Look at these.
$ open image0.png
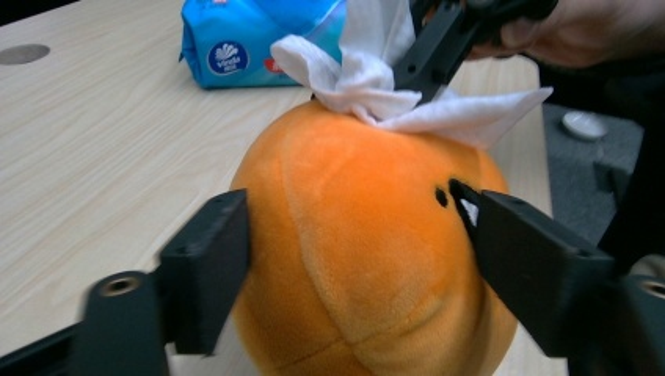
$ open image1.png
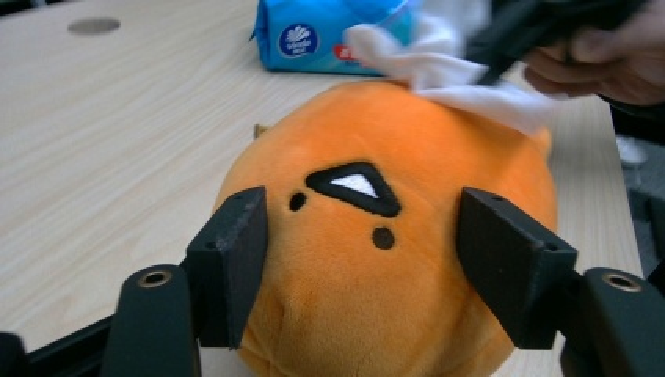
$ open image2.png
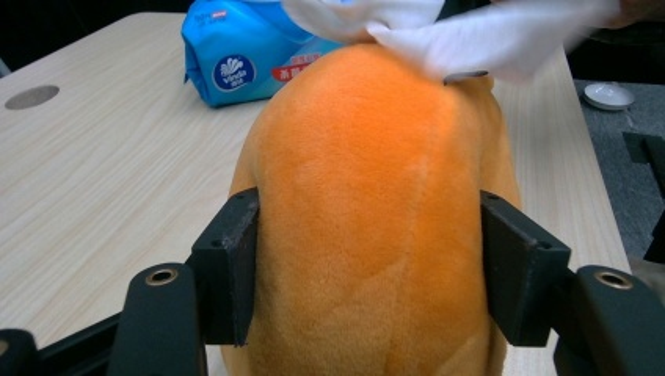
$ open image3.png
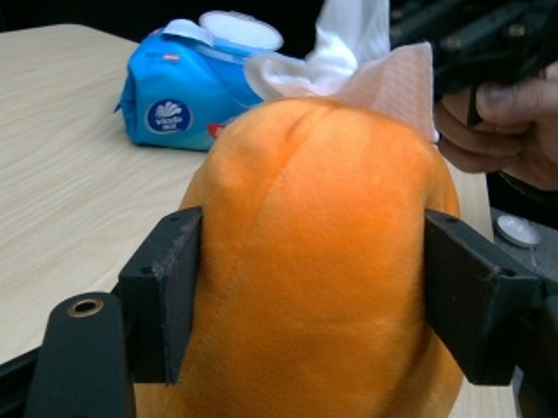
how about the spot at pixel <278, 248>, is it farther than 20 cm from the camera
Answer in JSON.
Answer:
{"value": false}
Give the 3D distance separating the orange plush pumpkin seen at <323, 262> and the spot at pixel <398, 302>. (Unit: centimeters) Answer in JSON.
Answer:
{"value_cm": 1.9}
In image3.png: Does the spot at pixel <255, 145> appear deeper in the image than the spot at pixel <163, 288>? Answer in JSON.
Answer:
{"value": true}
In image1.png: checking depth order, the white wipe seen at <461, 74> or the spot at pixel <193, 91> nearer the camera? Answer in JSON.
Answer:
{"value": "white wipe seen at <461, 74>"}
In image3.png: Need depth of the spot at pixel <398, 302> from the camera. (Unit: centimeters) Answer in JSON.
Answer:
{"value_cm": 8.3}
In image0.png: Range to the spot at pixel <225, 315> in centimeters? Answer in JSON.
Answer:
{"value_cm": 7.4}
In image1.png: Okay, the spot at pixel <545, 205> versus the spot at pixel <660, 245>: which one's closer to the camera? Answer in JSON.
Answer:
{"value": "spot at pixel <545, 205>"}
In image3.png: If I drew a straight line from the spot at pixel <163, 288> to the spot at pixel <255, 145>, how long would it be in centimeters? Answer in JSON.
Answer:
{"value_cm": 4.1}
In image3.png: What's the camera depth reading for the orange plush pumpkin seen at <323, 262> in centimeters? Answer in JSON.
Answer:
{"value_cm": 8.1}
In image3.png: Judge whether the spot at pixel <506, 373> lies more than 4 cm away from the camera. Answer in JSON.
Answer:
{"value": true}
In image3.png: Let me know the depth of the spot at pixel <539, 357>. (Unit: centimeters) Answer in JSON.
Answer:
{"value_cm": 6.6}
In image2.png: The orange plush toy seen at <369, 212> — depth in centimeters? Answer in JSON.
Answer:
{"value_cm": 7.4}
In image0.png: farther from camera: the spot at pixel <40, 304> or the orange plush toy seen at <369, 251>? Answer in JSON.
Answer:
{"value": "spot at pixel <40, 304>"}
